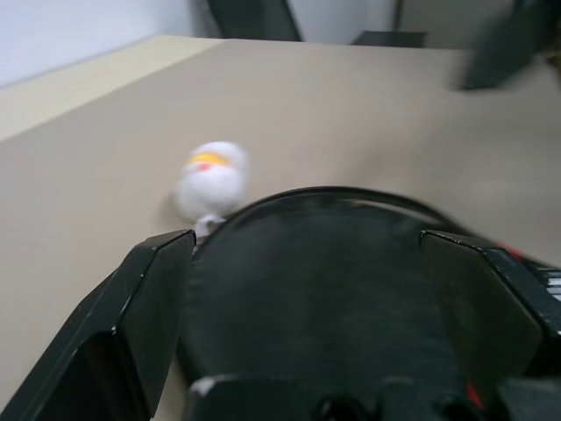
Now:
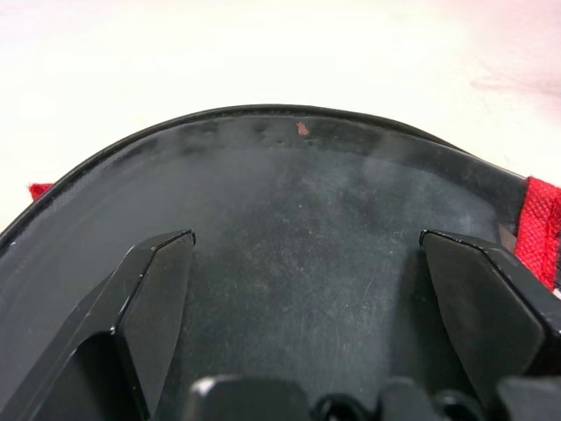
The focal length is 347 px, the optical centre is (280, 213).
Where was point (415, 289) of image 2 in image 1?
[430, 303]
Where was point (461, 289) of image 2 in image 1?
on the gripper
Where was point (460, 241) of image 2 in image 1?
on the gripper
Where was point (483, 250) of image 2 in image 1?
on the gripper
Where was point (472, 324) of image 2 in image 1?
on the gripper
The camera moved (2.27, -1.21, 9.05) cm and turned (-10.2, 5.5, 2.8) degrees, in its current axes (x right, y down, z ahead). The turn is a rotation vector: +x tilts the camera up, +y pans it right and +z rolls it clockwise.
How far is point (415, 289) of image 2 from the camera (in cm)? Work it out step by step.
Same point in image 1: (430, 303)
Lens distortion: small
With the camera's turn undone = (430, 303) rotated by (10.2, -5.5, -2.8) degrees = (391, 231)
Disparity in y = 231 − 289 = -58 px
Pixels from centre = 231 − 213 = 18 px
Depth = (focal length × move down − pixels from centre × move ahead) / disparity = (347 × (-1.21) − 18 × 9.05) / (-58) = (-419.87 − 162.9) / (-58) = -582.77 / (-58) = 10.0 cm
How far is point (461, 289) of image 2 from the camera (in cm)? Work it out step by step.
Same point in image 1: it moves with the camera, so can't triangulate
Depth ≈ 8.4 cm
